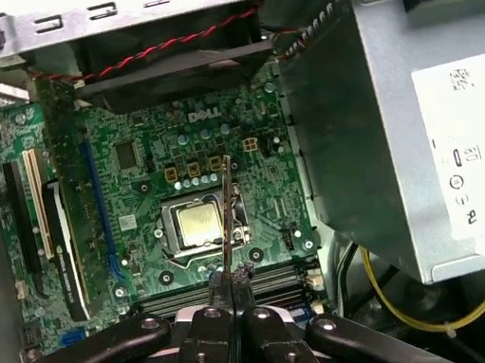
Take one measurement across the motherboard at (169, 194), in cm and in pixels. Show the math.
Real size ≈ 24.6 cm
Edge pixels: (2, 223), (301, 173)
Size in pixels = √((301 − 2)² + (223 − 173)²) = 303 px
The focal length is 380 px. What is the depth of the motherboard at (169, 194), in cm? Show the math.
Depth = focal length × real size / size in pixels = 380 × 24.6 / 303 = 30.9 cm
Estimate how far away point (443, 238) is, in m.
0.167
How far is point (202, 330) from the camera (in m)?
0.101
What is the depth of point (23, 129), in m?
0.305
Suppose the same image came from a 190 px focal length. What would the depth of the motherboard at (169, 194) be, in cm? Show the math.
Depth = focal length × real size / size in pixels = 190 × 24.6 / 303 = 15.4 cm
